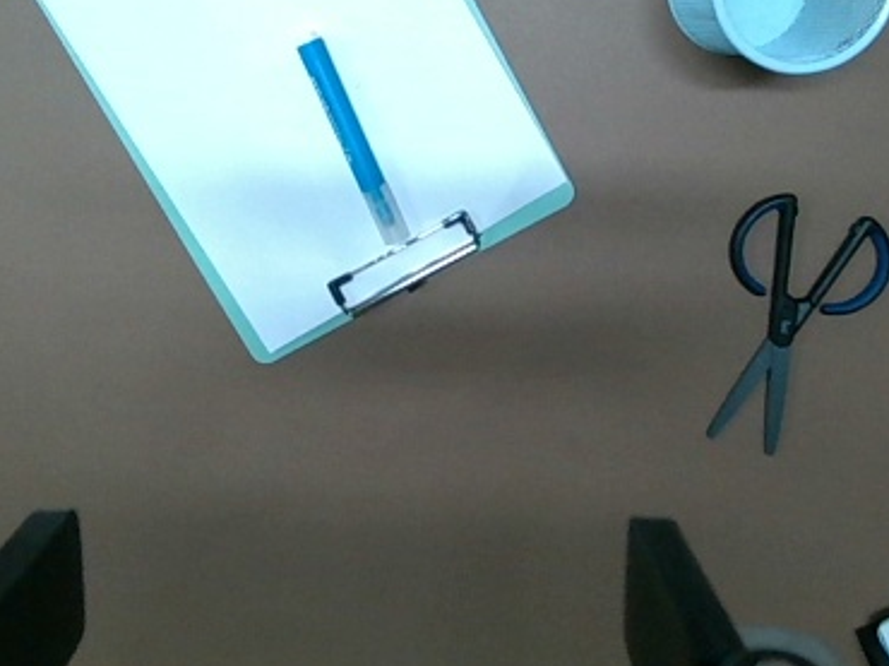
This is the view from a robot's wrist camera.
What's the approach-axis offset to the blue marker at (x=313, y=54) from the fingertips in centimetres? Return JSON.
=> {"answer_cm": 38.1}
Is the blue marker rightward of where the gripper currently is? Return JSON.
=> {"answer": false}
